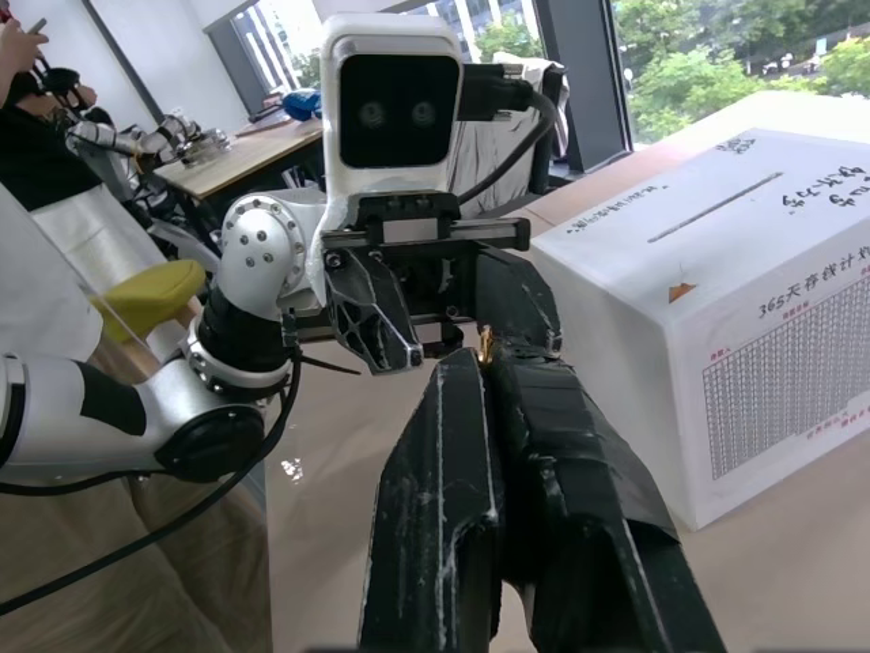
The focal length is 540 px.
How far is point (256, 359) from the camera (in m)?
0.34
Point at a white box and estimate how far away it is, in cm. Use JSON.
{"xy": [732, 381], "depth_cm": 25.1}
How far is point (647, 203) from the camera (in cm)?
32.3
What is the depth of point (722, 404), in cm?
25.6
